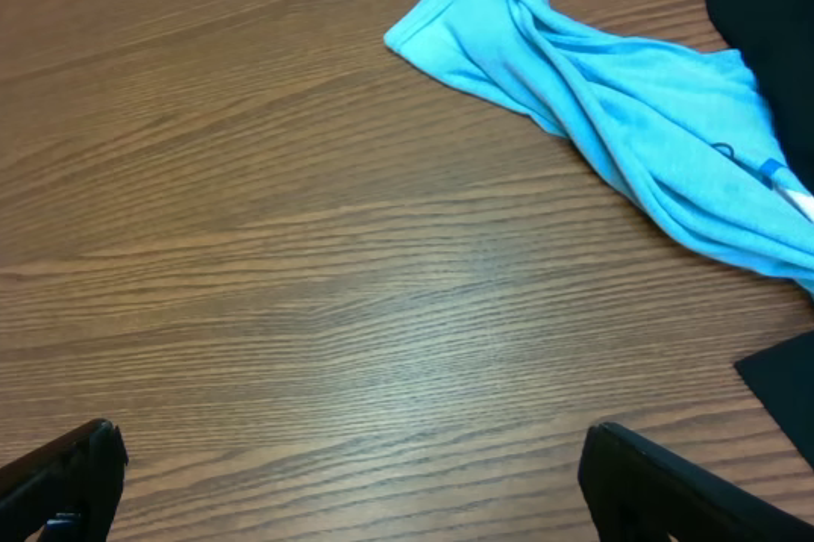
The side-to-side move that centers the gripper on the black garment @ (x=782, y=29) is 28.6 cm right.
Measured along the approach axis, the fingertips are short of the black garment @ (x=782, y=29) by 29.3 cm.
